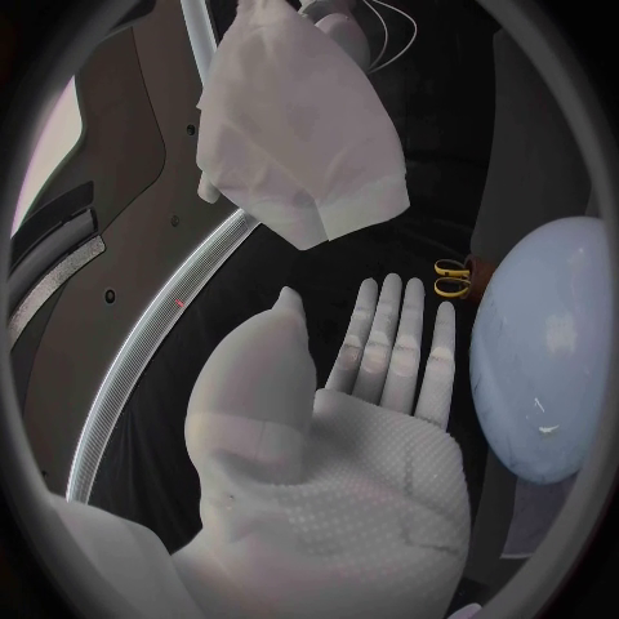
Prompt: I need the actual distance from the spot at (188, 255) to the spot at (185, 216), not the on-screen one. Report lengths in cm. No need to be exact. Digits only.
Response: 23

Prompt: Now find how far the spot at (173, 208) is from the spot at (185, 210). Report lengths in cm. No need to be exact. Digits only.
Response: 9

Prompt: Give me the range from the camera to the spot at (173, 173). Report lengths in cm. No need to be exact. Digits only.
Response: 81

Prompt: How far off is the spot at (163, 216) from the spot at (173, 173)? Report lengths in cm. No need to be exact. Digits only.
Response: 24

Prompt: Depth of the spot at (185, 210) from the viewer? Report lengths in cm. No need to be exact. Digits only.
Response: 95

Prompt: What is the distance between the camera and the spot at (188, 255)? Report lengths in cm. No need to be exact. Digits only.
Response: 105

